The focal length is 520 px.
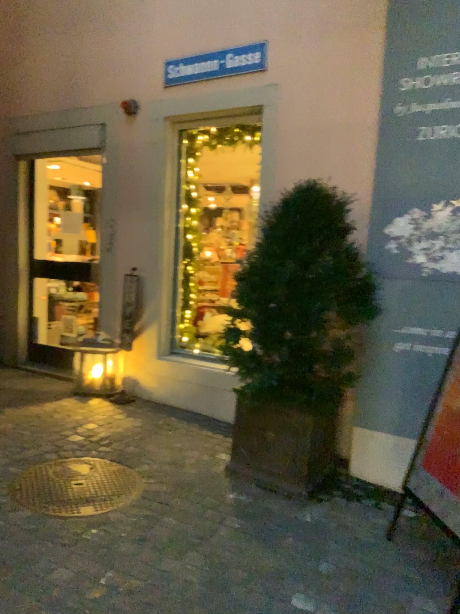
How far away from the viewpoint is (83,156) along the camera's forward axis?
467 centimetres

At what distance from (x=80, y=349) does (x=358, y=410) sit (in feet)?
8.54

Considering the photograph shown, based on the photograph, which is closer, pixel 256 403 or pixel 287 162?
pixel 256 403

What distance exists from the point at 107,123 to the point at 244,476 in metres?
3.25

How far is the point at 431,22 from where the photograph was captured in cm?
312

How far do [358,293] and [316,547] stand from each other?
4.45ft

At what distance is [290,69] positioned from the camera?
3.72 metres

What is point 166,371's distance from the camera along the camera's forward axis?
14.9 feet

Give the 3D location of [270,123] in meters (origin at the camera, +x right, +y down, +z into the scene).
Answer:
(0.30, -1.36, 3.83)

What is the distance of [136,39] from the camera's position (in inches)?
173

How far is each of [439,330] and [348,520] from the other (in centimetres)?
122

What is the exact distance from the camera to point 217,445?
3630 mm

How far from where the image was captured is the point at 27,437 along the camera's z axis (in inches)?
135

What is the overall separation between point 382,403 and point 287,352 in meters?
0.93

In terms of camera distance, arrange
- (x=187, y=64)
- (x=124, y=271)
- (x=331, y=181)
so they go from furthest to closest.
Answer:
(x=124, y=271)
(x=187, y=64)
(x=331, y=181)

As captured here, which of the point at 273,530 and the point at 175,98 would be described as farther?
the point at 175,98

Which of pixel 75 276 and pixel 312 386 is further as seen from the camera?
pixel 75 276

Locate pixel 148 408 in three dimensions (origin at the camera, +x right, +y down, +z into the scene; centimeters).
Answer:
(-68, 85, 439)

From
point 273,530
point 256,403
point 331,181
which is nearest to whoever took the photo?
point 273,530

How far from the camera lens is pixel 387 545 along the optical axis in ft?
8.54

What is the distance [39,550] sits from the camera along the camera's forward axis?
2.26 meters

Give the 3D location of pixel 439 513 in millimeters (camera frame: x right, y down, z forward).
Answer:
(987, 974, 2472)

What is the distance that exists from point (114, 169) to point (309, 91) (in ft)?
6.21
